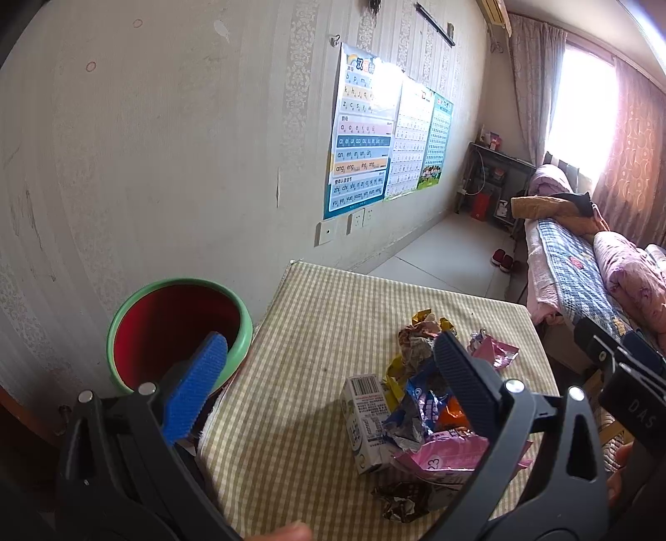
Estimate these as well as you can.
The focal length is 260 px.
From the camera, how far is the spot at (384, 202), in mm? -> 1136 millimeters.
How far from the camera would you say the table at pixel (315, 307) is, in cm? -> 42.8 centimeters.
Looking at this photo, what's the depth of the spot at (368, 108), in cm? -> 75.9 centimeters.
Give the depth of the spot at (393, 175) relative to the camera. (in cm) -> 109.5 centimeters.
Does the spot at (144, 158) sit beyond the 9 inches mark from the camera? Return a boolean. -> True
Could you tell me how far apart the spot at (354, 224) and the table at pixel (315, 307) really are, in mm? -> 635 millimeters.
